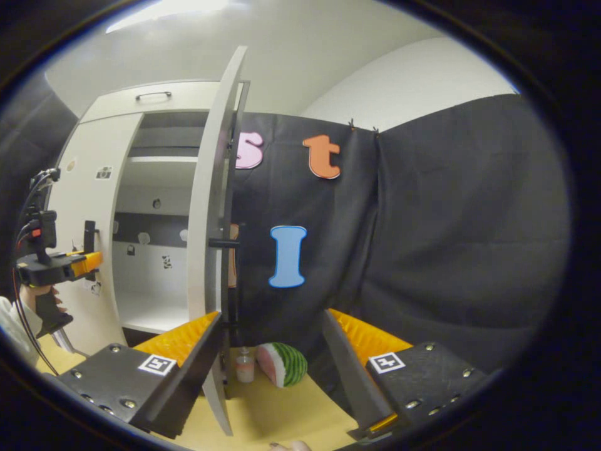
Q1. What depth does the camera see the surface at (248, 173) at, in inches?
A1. Approx. 36 inches

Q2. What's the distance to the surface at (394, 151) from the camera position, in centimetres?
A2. Approx. 90 centimetres

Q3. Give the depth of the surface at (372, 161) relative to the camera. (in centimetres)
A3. Approx. 99 centimetres

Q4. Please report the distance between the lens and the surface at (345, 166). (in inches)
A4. Approx. 39 inches

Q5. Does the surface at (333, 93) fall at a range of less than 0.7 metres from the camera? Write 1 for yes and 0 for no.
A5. 0

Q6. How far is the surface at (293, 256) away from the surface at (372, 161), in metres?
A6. Approx. 0.70 metres

